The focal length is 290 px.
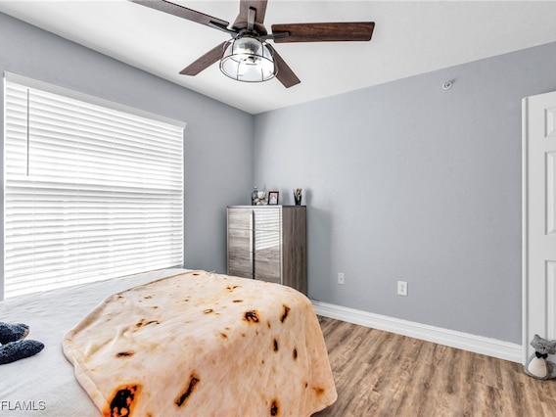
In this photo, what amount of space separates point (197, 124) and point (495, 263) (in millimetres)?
3169

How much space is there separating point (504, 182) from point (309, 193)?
6.05 feet

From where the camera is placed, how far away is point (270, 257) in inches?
124

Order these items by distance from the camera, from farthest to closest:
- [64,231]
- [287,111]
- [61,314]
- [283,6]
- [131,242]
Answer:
[287,111], [131,242], [64,231], [283,6], [61,314]

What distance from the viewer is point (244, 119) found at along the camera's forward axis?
3788 millimetres

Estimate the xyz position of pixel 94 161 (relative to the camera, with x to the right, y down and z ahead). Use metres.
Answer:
(-1.50, -0.39, 2.43)

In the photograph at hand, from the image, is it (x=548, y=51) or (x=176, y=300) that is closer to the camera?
(x=176, y=300)

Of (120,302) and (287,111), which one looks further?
(287,111)

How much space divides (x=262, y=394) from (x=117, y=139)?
2.34m

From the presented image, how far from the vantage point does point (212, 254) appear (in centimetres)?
340

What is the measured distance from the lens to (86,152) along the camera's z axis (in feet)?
7.83

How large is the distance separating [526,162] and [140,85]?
3312mm

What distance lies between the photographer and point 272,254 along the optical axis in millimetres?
3127

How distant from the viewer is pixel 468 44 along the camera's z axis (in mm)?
2150

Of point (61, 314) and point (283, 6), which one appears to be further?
point (283, 6)

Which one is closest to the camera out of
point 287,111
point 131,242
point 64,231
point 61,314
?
point 61,314

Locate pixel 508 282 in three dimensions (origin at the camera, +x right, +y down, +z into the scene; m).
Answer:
(1.87, 0.60, 2.25)

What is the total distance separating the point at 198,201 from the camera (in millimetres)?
3245

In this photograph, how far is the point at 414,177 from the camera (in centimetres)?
269

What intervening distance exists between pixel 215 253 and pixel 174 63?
2.01 meters

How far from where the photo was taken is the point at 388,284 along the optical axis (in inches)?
112

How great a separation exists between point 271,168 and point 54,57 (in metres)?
2.28

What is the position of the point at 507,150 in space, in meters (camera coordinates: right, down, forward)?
(1.86, -0.47, 2.24)
